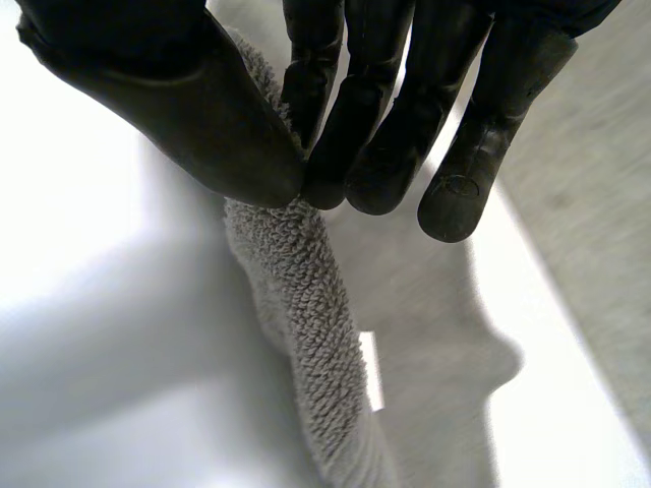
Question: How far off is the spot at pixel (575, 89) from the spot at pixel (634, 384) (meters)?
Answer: It comes to 0.461 meters.

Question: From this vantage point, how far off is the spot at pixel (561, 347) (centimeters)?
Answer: Roughly 58.8 centimeters.

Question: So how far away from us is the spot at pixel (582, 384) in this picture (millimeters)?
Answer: Somewhere near 572 millimeters.

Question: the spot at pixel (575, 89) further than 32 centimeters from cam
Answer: yes

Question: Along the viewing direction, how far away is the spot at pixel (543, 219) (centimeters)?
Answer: The depth is 66.2 centimeters.

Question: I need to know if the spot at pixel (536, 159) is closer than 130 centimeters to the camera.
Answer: yes

